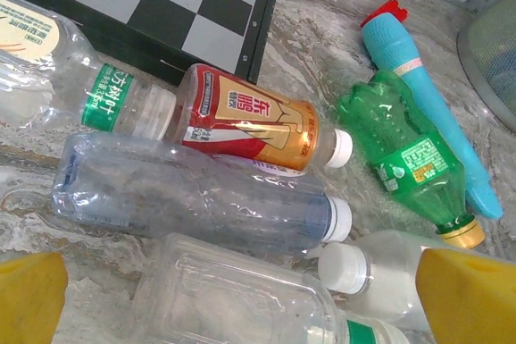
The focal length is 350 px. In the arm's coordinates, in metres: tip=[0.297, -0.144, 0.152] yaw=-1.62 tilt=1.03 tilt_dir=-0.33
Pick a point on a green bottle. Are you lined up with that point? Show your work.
Green bottle: pixel (409, 158)
Spot straight below the gripper: (164, 298)
Gap right in the picture ≈ 0.187 m
Gap up in the picture ≈ 0.110 m
Picture right, in the arm's axes = (cos(yaw), sin(yaw)) = (cos(-1.62), sin(-1.62)) = (-0.049, -0.999)
Picture up, in the arm's axes = (-sin(yaw), cos(yaw)) = (0.999, -0.049)
Move = gap right × picture right + gap up × picture up = 0.187 × (-0.049, -0.999) + 0.110 × (0.999, -0.049) = (0.101, -0.192) m
New position = tip + move = (0.297, -0.144) + (0.101, -0.192) = (0.398, -0.336) m
Distance to move = √(0.101² + (-0.192)²) = 0.217 m
Lined up (within 0.02 m)? 0.217 ≥ 0.02, so no
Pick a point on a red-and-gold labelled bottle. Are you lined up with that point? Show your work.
Red-and-gold labelled bottle: pixel (248, 122)
Spot straight below the gripper: (164, 298)
Gap right in the picture ≈ 0.041 m
Gap up in the picture ≈ 0.102 m
Picture right, in the arm's axes = (cos(yaw), sin(yaw)) = (cos(-1.62), sin(-1.62)) = (-0.049, -0.999)
Picture up, in the arm's axes = (-sin(yaw), cos(yaw)) = (0.999, -0.049)
Move = gap right × picture right + gap up × picture up = 0.041 × (-0.049, -0.999) + 0.102 × (0.999, -0.049) = (0.100, -0.046) m
New position = tip + move = (0.297, -0.144) + (0.100, -0.046) = (0.397, -0.190) m
Distance to move = √(0.100² + (-0.046)²) = 0.110 m
Lined up (within 0.02 m)? 0.110 ≥ 0.02, so no
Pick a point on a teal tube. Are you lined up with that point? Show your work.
Teal tube: pixel (434, 107)
Spot straight below the gripper: (164, 298)
Gap right in the picture ≈ 0.260 m
Gap up in the picture ≈ 0.189 m
Picture right, in the arm's axes = (cos(yaw), sin(yaw)) = (cos(-1.62), sin(-1.62)) = (-0.049, -0.999)
Picture up, in the arm's axes = (-sin(yaw), cos(yaw)) = (0.999, -0.049)
Move = gap right × picture right + gap up × picture up = 0.260 × (-0.049, -0.999) + 0.189 × (0.999, -0.049) = (0.176, -0.269) m
New position = tip + move = (0.297, -0.144) + (0.176, -0.269) = (0.473, -0.413) m
Distance to move = √(0.176² + (-0.269)²) = 0.321 m
Lined up (within 0.02 m)? 0.321 ≥ 0.02, so no
